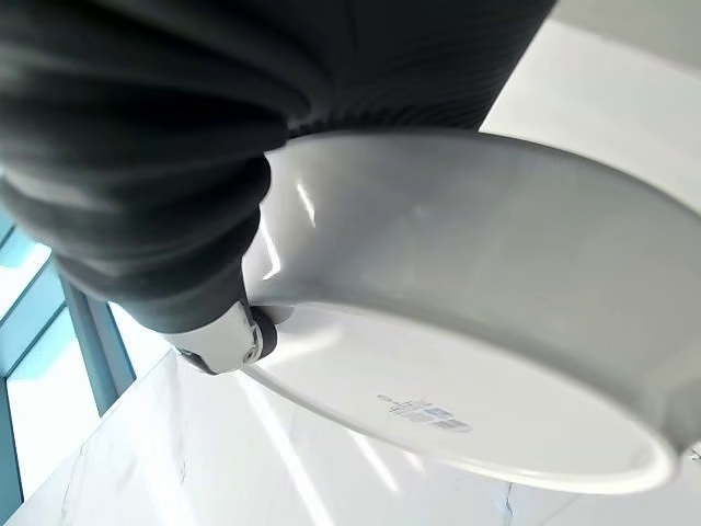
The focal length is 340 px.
Report the depth value at the spot at pixel (x=308, y=160).
A) 6.1 cm
B) 8.6 cm
B
What depth does the camera see the spot at pixel (x=55, y=88) at?
A) 3.6 cm
B) 1.9 cm
C) 6.6 cm
A
Ranking the spot at pixel (x=486, y=66) and the spot at pixel (x=240, y=415) by distance from the camera, which comes out farther?
A) the spot at pixel (x=486, y=66)
B) the spot at pixel (x=240, y=415)
B
Depth check: is the spot at pixel (x=319, y=223) in front of the spot at pixel (x=182, y=219) from the camera's point of view?
A) No
B) Yes
A
